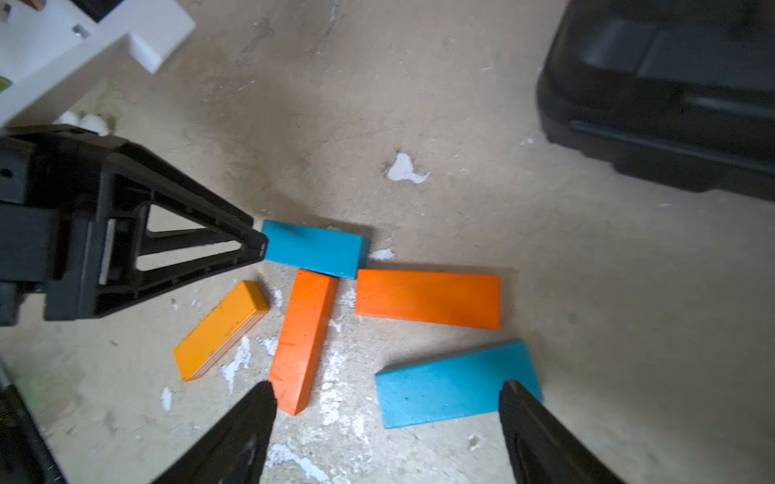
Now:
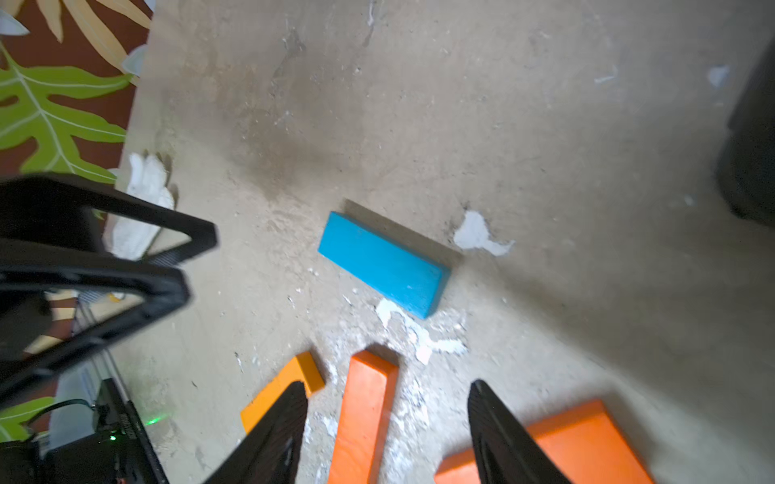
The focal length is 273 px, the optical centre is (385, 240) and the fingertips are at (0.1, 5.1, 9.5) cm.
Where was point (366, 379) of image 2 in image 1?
[309, 286]
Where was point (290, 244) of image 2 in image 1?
[245, 190]
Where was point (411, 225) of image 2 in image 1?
[355, 166]
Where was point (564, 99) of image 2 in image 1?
[463, 79]
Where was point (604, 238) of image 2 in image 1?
[485, 166]
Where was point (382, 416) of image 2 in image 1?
[322, 316]
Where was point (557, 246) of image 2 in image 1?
[457, 173]
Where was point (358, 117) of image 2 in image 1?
[317, 86]
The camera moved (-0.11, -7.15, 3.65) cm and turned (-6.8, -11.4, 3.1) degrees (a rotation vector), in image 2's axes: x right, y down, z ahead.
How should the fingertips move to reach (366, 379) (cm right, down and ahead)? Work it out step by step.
In image 1: (309, 286)
Lens distortion: small
With the camera's turn undone = (309, 286) rotated by (6.8, 11.4, -3.1) degrees = (367, 255)
Parallax in y = 255 - 379 = -124 px
Pixels from centre = 255 - 240 = 15 px
Depth = (focal length · move down - pixels from centre · move ahead) / parallax = (273 · (-7.15) - 15 · 3.65) / (-124) = (-1951.95 - 54.75) / (-124) = -2006.7 / (-124) = 16.2 cm
Right of the camera ≈ -1.1 cm
Down from the camera ≈ 7.6 cm
From the fingertips = (right, down, depth) - fingertips = (-1.1, 7.6, 16.2) - (0.1, 5.1, 9.5) = (-1.2, 2.5, 6.7) cm
Between the fingers? no
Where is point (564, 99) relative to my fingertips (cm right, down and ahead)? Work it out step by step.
In image 1: (463, 79)
Lens distortion: small, but non-square pixels can throw off triangulation
Depth by eye ≈ 13.6 cm
Right of the camera ≈ 9.0 cm
Down from the camera ≈ -6.6 cm
From the fingertips = (right, down, depth) - fingertips = (9.0, -6.6, 13.6) - (0.1, 5.1, 9.5) = (8.9, -11.7, 4.1) cm
Between the fingers? no
